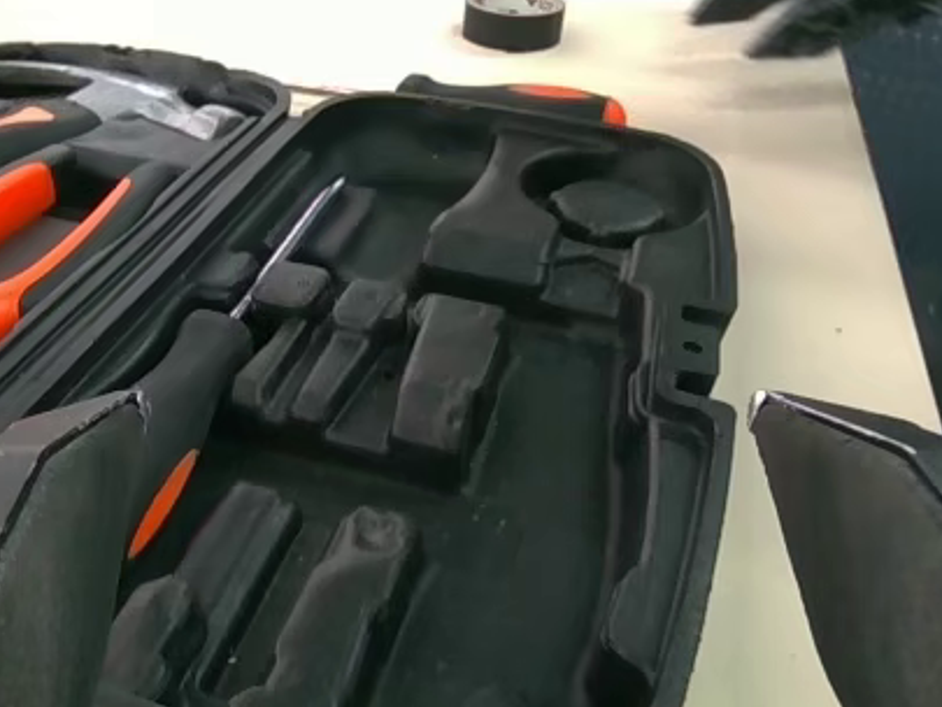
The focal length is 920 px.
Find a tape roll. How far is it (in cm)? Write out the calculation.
Pixel: (512, 19)
Edges: (466, 18), (564, 18)
Size in pixels = 564 - 466 = 98 px
Physical size: about 4.9 cm
Distance = focal length * physical size / size in pixels = 920 * 4.9 / 98 = 46.0 cm
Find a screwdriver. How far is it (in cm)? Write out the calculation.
Pixel: (177, 396)
Edges: (176, 335), (240, 369)
Size in pixels = sqrt((240 - 176)^2 + (369 - 335)^2) = 72 px
Physical size: about 1.7 cm
Distance = focal length * physical size / size in pixels = 920 * 1.7 / 72 = 21.7 cm
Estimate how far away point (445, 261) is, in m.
0.257
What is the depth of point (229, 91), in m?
0.344
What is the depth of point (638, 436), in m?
0.205
